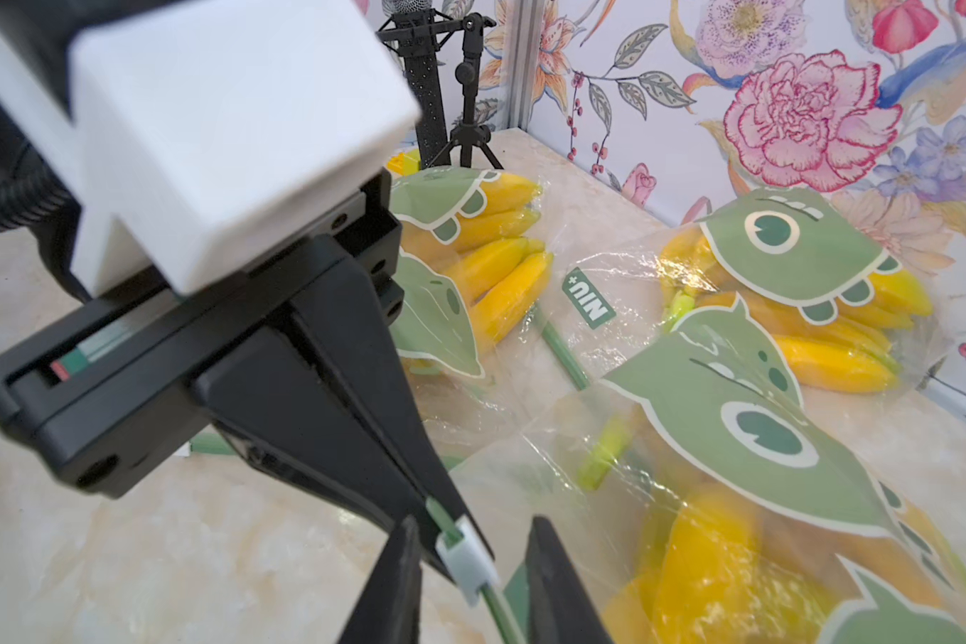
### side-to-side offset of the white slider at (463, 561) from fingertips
0.2 inches to the left

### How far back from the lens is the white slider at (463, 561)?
4.2 inches

